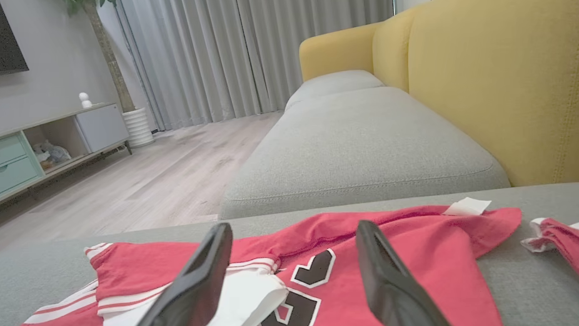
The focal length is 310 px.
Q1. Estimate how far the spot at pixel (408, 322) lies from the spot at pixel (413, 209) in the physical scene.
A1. ~0.26m.

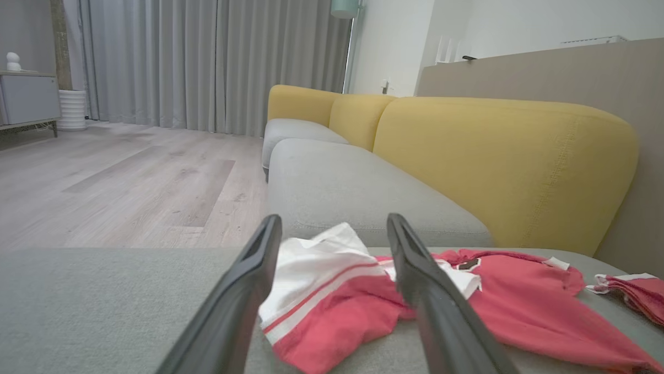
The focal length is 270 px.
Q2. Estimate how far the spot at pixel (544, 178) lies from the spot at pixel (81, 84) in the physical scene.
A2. ~3.95m.

